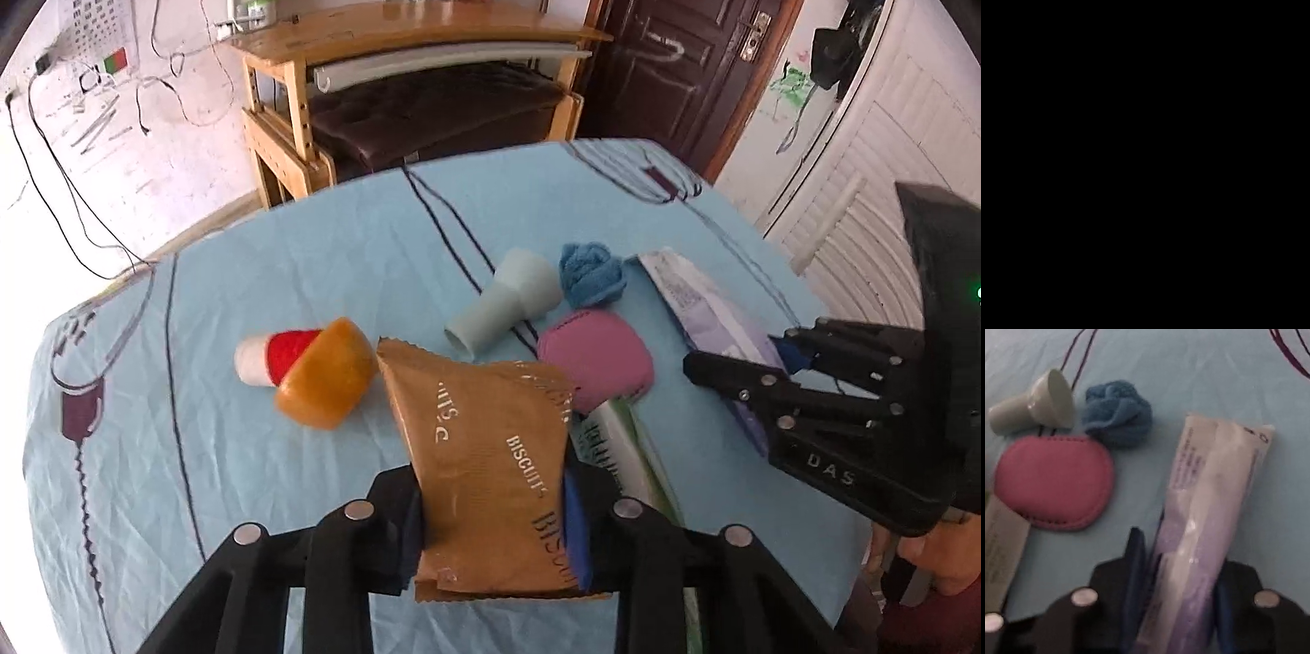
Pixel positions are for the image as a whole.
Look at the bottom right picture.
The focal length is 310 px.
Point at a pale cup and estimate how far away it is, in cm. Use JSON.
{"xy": [1038, 406], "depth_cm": 14.7}
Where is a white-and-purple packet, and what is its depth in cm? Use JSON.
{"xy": [1198, 553], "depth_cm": 10.0}
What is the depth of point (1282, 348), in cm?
19.5
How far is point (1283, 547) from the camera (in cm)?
12.6
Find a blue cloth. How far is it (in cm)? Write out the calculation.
Location: (1118, 421)
Opposite edges: (1098, 441), (1135, 387)
Size in the image = √((1135 − 1098)² + (441 − 387)²) = 65 px
True size ≈ 3.1 cm
Distance from the camera = focal length × true size / size in the image = 310 × 3.1 / 65 = 14.8 cm
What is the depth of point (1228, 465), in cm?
12.4
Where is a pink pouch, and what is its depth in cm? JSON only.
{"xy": [1053, 483], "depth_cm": 13.4}
